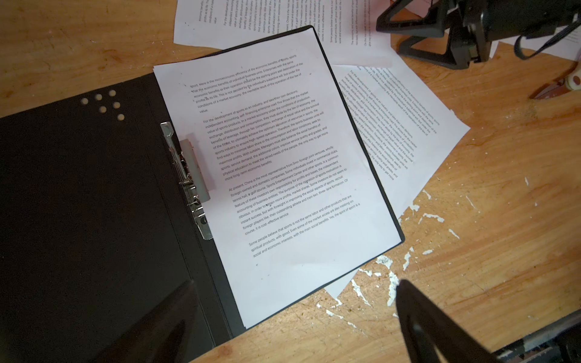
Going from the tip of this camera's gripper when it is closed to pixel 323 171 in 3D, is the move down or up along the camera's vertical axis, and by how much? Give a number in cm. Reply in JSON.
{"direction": "up", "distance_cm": 5.6}

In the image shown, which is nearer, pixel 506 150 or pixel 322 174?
pixel 322 174

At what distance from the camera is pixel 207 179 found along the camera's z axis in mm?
244

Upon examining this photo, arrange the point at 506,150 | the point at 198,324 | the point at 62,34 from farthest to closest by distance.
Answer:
the point at 506,150 → the point at 62,34 → the point at 198,324

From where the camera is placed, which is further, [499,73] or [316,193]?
[499,73]

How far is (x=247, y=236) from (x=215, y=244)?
0.036m

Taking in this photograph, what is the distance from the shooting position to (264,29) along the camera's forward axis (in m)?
0.279

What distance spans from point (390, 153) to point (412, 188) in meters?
0.054

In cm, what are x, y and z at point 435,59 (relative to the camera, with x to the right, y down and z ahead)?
(20.3, -15.5, 29.1)

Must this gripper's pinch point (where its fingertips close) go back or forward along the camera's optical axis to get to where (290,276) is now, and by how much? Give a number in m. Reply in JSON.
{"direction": "forward", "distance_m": 0.148}

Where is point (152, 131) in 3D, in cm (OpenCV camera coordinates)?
(-17.0, -4.9, 24.3)

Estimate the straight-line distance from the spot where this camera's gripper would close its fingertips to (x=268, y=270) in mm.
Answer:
157

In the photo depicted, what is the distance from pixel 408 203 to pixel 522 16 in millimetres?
202

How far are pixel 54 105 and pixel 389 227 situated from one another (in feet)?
1.386

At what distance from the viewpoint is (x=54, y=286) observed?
0.688 feet

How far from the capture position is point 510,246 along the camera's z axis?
0.944 feet

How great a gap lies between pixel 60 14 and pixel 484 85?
58.9cm

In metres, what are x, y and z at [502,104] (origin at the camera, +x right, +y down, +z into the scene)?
(0.326, -0.104, 0.318)

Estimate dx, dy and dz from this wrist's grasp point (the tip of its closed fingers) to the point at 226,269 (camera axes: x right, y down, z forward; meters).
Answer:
(-0.077, 0.049, 0.139)

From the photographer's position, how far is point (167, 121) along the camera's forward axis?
0.809 feet

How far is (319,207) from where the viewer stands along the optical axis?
25.8cm

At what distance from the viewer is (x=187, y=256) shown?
0.230m

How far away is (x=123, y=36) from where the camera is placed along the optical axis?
9.96 inches

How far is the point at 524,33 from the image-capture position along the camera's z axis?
7.64 inches

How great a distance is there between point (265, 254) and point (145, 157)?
17.7 centimetres

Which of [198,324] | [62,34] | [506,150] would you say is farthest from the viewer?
[506,150]
